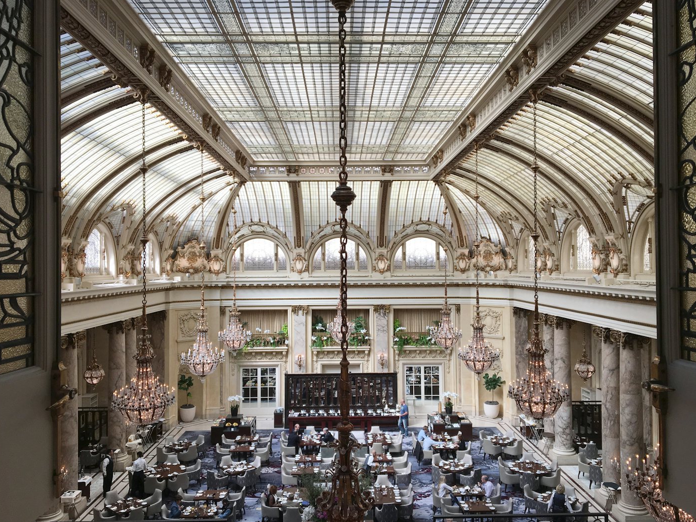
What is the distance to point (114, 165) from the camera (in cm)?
1590

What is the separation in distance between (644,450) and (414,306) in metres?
12.8

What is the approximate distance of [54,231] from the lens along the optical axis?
4.43 m

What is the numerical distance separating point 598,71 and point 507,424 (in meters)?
17.2

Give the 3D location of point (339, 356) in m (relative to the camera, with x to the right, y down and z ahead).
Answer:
(-0.42, 4.60, 26.86)

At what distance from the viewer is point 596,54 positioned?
10.3 meters

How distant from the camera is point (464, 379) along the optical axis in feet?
85.2

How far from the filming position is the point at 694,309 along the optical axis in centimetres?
423

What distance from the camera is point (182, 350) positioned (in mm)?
25030

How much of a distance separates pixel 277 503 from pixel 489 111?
11.6 metres

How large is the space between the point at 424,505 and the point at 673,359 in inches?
532

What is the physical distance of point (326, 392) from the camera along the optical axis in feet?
83.1

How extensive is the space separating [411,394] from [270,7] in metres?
20.4

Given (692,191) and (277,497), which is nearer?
(692,191)

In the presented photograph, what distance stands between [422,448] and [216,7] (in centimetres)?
1602

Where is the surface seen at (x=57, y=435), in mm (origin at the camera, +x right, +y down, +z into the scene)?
(-2222, 1333, 4292)

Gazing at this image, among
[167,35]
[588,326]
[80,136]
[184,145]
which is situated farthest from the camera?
[588,326]

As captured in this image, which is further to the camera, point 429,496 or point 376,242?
point 376,242

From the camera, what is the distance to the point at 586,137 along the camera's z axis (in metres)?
13.9

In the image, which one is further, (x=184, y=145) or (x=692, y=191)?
(x=184, y=145)

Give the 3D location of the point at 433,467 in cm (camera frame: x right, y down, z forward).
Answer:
(269, 649, 1755)

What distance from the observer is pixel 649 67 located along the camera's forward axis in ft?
33.0

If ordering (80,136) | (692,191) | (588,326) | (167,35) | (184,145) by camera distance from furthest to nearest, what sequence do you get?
(588,326), (184,145), (80,136), (167,35), (692,191)
